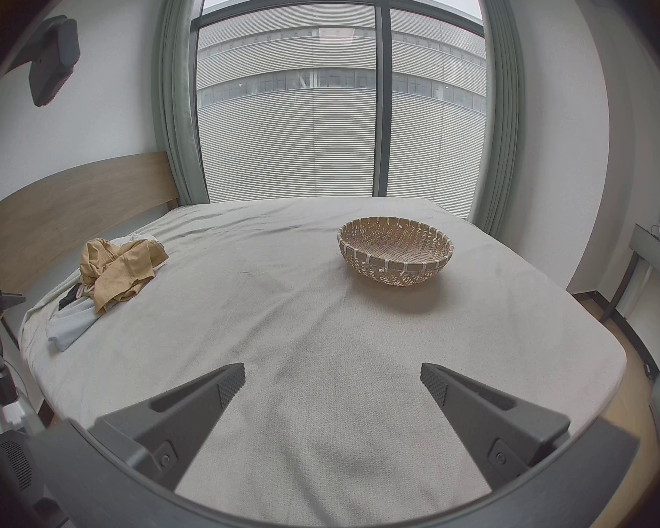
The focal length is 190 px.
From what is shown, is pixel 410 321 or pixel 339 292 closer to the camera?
pixel 410 321

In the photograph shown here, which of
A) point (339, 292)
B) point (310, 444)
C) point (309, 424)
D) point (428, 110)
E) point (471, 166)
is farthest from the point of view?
point (471, 166)

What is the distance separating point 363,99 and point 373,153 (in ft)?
1.358

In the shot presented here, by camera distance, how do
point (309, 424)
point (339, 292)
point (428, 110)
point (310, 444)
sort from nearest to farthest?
point (310, 444) < point (309, 424) < point (339, 292) < point (428, 110)

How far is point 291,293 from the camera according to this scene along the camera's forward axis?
1.241 feet

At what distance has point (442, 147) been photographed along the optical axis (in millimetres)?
1175

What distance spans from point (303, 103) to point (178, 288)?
4.696 feet

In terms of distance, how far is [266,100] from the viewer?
3.624ft

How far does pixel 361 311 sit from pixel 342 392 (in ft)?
0.491

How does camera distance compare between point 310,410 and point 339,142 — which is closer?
point 310,410

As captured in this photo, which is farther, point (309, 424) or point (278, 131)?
point (278, 131)

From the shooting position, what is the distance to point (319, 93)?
1.099 metres

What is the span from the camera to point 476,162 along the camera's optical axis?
1193 millimetres

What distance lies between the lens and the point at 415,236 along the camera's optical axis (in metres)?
0.525

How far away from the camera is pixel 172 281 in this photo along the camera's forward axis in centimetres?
42.7

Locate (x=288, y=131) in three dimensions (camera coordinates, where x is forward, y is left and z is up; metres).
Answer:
(1.231, 0.308, 0.973)

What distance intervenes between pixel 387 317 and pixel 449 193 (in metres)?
1.503

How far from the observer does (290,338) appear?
0.915ft

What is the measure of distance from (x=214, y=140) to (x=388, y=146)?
1328 mm

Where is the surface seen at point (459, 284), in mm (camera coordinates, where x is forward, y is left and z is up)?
(391, -300, -46)

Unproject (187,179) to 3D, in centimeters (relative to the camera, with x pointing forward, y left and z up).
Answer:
(119.3, 109.5, 65.9)

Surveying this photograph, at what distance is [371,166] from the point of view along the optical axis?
1368mm

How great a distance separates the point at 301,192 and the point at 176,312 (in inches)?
51.53
